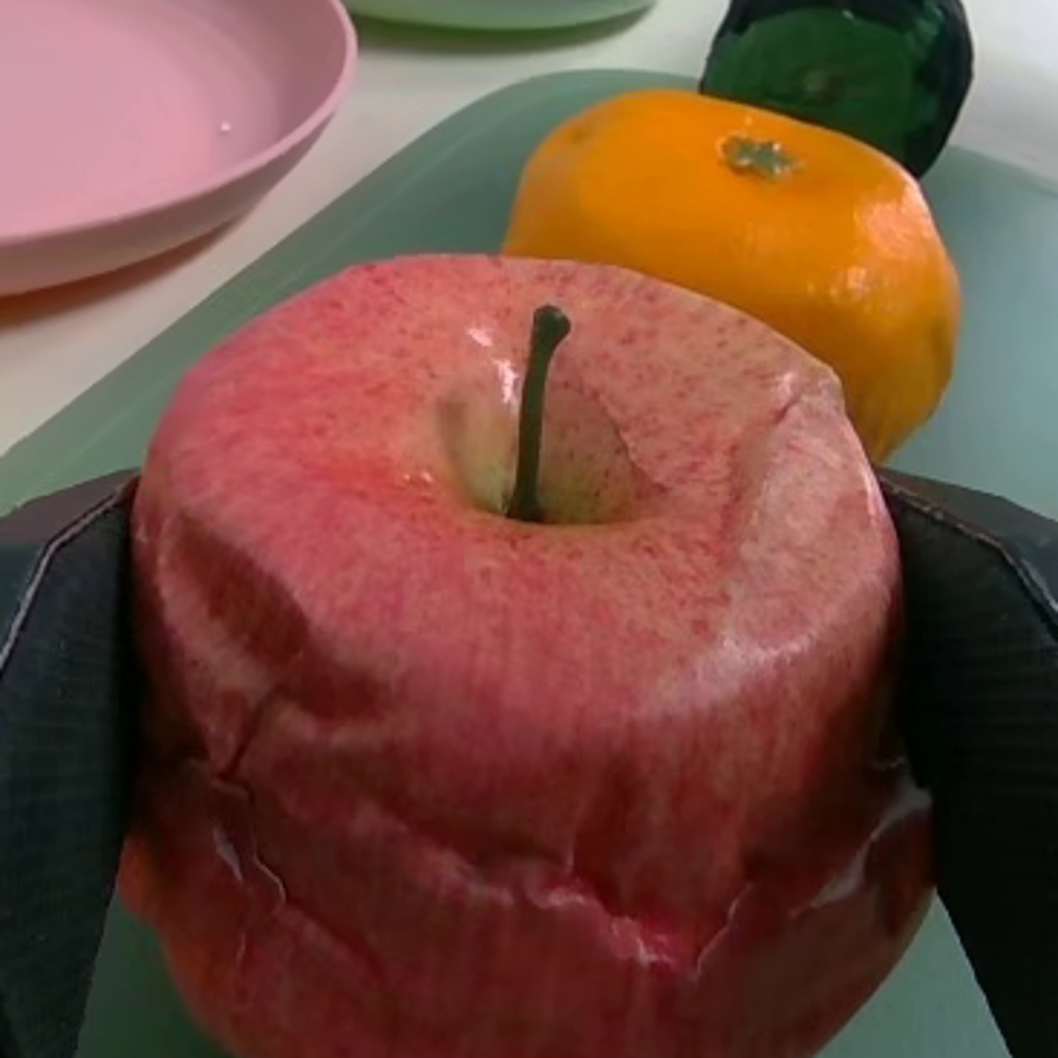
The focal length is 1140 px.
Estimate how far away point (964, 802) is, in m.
0.077
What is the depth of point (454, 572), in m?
0.075
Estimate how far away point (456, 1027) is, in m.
0.071
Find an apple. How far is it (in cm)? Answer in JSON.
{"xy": [526, 794], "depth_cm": 6.8}
